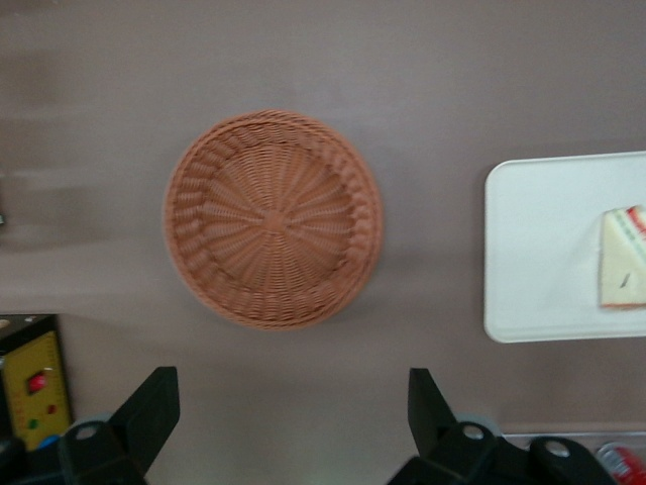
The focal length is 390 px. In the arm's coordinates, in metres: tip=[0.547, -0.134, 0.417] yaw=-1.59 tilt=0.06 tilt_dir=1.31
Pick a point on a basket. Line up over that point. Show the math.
Basket: at (273, 209)
Where the gripper would land: (332, 241)
Offset right in the picture ≈ -0.083 m
Offset up in the picture ≈ 0.046 m
Picture right, in the arm's axes = (cos(yaw), sin(yaw)) = (cos(-1.59), sin(-1.59)) = (-0.019, -1.000)
Picture up, in the arm's axes = (-sin(yaw), cos(yaw)) = (1.000, -0.019)
Move = offset right × picture right + offset up × picture up = -0.083 × (-0.019, -1.000) + 0.046 × (1.000, -0.019) = (0.048, 0.082) m
Goal = tip + move = (0.547, -0.134) + (0.048, 0.082) = (0.595, -0.052) m
Distance to move = √(0.048² + 0.082²) = 0.095 m
Already lined up (within 0.02 m)? 0.095 ≥ 0.02, so no
